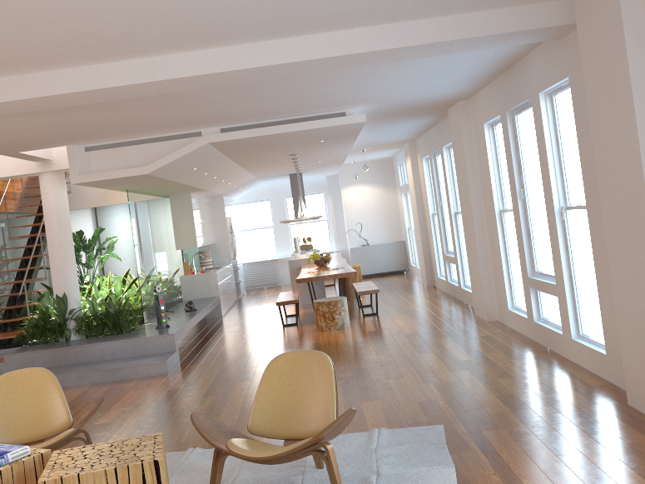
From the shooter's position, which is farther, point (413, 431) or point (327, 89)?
point (327, 89)

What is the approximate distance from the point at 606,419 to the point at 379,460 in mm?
1514

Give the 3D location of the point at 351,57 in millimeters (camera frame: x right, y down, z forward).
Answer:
(209, -1324, 5282)

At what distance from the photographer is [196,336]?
36.4ft

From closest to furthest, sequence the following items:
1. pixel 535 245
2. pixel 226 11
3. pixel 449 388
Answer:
pixel 226 11
pixel 449 388
pixel 535 245

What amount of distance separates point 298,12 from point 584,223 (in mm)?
2959

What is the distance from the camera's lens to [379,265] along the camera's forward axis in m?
17.3

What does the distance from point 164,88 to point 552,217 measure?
11.4 ft

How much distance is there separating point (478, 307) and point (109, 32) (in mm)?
6475

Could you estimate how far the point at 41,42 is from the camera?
441cm

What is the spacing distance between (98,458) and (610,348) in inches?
151

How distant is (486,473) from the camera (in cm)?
416

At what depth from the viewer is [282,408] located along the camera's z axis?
433 cm

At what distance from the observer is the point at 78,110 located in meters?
6.25

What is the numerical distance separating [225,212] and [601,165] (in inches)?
447

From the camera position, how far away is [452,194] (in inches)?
438

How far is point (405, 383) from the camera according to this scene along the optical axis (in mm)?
6464

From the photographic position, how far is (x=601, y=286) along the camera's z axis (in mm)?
5619

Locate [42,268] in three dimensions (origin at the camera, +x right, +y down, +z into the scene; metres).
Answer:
(-4.76, 0.45, 12.35)

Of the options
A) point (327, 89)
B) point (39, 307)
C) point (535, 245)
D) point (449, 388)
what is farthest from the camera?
point (39, 307)

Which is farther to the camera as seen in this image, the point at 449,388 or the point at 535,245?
the point at 535,245

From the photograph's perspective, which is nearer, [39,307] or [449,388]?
[449,388]

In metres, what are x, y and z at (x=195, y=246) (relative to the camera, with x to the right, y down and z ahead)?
(-2.27, 0.07, 13.14)
